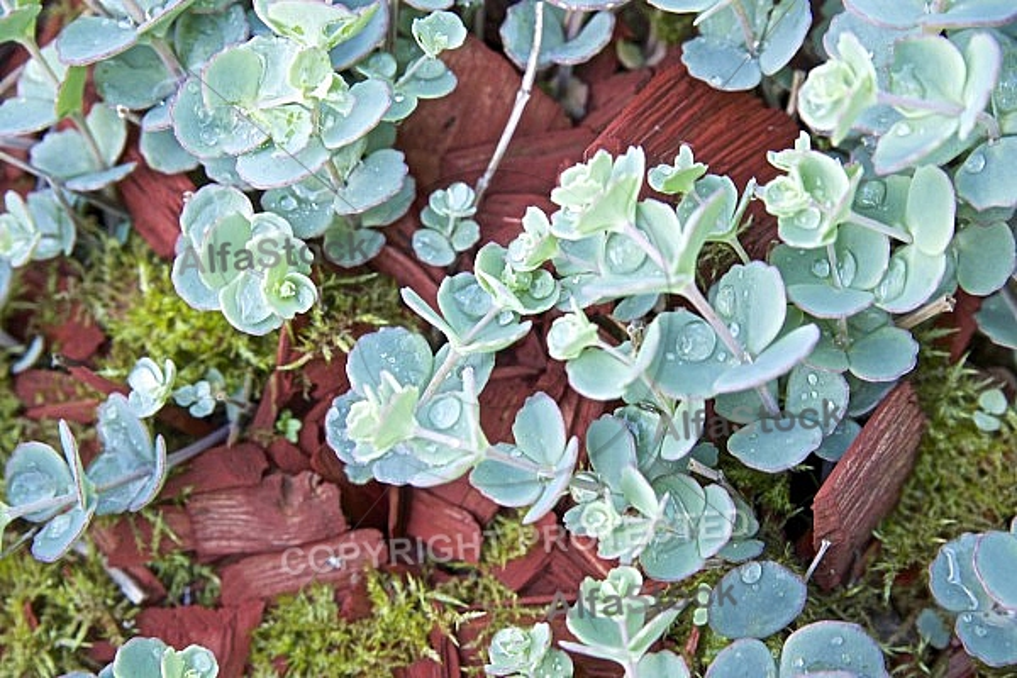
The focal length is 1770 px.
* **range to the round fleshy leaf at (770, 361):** 35.3 cm
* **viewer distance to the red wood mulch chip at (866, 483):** 40.4 cm
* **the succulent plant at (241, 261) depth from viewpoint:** 39.8 cm
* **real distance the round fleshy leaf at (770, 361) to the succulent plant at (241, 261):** 12.3 cm
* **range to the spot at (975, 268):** 39.1 cm
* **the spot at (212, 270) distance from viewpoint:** 39.7 cm
